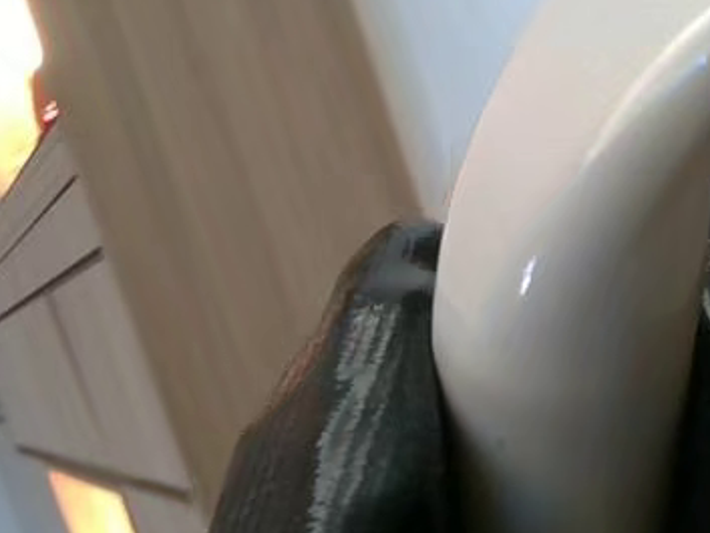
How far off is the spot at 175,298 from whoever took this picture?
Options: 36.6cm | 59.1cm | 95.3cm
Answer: 95.3cm
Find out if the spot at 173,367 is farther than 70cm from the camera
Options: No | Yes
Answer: Yes
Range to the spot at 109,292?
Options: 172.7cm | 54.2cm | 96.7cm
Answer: 96.7cm
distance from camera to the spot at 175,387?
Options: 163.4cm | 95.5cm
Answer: 95.5cm
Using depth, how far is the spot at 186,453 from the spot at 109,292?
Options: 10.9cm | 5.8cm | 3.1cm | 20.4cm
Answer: 20.4cm
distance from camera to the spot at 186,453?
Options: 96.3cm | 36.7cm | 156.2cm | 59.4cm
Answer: 96.3cm
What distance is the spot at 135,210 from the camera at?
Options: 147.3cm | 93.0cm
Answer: 93.0cm
